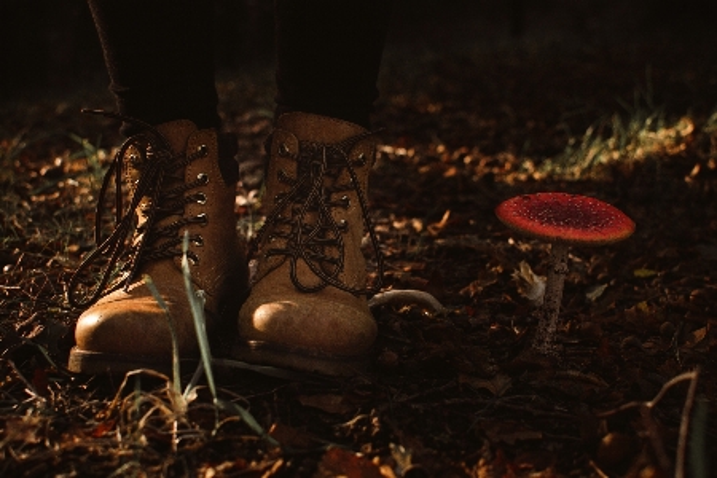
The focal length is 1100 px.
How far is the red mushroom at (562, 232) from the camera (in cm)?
80.5
